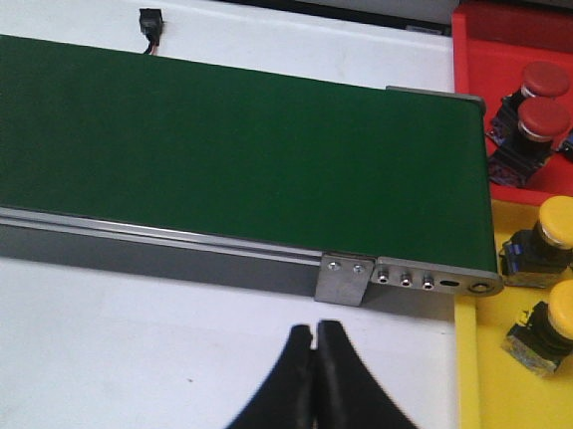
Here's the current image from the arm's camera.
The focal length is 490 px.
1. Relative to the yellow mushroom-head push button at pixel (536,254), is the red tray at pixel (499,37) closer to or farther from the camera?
Farther.
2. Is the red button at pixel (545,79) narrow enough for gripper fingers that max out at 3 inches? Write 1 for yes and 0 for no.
1
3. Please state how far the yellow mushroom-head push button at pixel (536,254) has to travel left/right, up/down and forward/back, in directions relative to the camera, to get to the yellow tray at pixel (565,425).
Right 0.4 inches; down 4.3 inches; back 0.7 inches.
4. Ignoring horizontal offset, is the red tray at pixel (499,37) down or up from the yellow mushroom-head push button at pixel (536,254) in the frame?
Up.
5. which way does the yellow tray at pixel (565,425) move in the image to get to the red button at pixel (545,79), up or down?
Up.
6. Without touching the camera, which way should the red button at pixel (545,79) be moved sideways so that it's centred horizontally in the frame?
Left.
